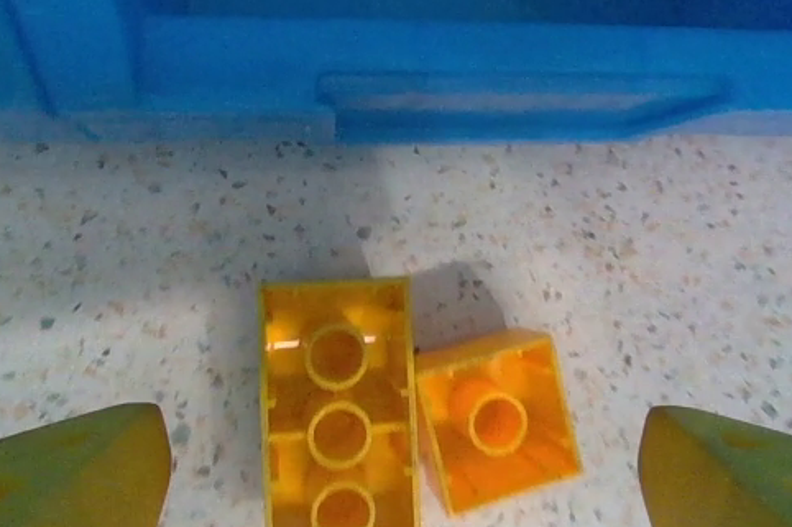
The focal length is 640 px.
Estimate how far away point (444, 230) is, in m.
0.160
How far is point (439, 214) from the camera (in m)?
0.160
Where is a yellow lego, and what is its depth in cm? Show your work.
Pixel: (336, 339)
Endpoints: (266, 441), (417, 435)
Size in pixels = √((417 − 266)² + (441 − 435)²) = 151 px
Physical size ≈ 3.1 cm
Depth = focal length × physical size ÷ size in pixels = 640 × 3.1 ÷ 151 = 13.1 cm
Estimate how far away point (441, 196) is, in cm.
16.1
